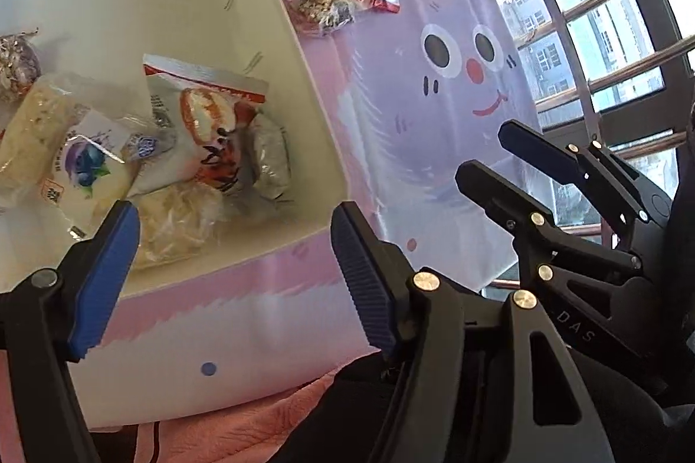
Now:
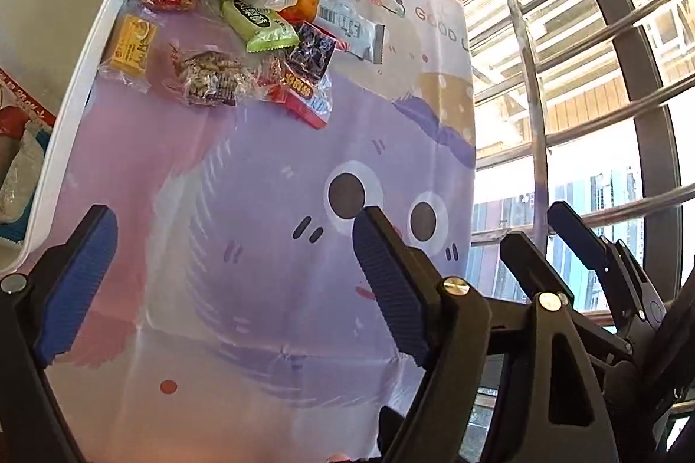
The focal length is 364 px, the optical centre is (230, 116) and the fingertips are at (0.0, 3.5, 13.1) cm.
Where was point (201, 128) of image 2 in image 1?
[336, 49]
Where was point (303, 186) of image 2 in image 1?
[412, 57]
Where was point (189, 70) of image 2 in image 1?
[315, 10]
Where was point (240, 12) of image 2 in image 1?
out of view
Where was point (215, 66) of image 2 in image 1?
out of view
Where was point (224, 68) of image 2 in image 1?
out of view
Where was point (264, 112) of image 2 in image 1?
[366, 17]
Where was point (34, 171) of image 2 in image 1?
[277, 141]
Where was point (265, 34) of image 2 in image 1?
out of view
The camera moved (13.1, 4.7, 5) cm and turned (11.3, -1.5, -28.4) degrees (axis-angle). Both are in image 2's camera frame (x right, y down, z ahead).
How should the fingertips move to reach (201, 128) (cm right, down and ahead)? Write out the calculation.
Same point in image 1: (336, 49)
Lens distortion: small
Without the rotation = (336, 49) rotated by (-11.3, 1.5, 28.4) degrees = (348, 179)
Shift in x = 348 - 201 = 147 px
Pixels from centre = 348 - 230 = 118 px
Depth = (focal length × move right - pixels from centre × move ahead) / shift = (364 × 13.1 - 118 × 5) / 147 = (4768.4 - 590) / 147 = 4178.4 / 147 = 28.4 cm
Right of the camera = (x - centre x) × depth / focal length = (201 - 230) × 28.4 / 364 = -2.3 cm
Down from the camera = (y - centre y) × depth / focal length = (128 - 116) × 28.4 / 364 = 0.9 cm
Offset = (right, down, depth) - fingertips = (-2.3, 0.9, 28.4) - (0.0, 3.5, 13.1) = (-2.3, -2.6, 15.3) cm
Would closing now pinch that exact spot? no
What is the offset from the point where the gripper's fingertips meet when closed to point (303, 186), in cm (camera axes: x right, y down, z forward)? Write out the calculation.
Same point in image 1: (412, 57)
Lens distortion: too large to triangulate
Depth ≈ 28.8 cm
Right of the camera ≈ 5.9 cm
Down from the camera ≈ 5.7 cm
Offset = (right, down, depth) - fingertips = (5.9, 5.7, 28.8) - (0.0, 3.5, 13.1) = (5.9, 2.2, 15.7) cm
Would closing now pinch that exact spot? no
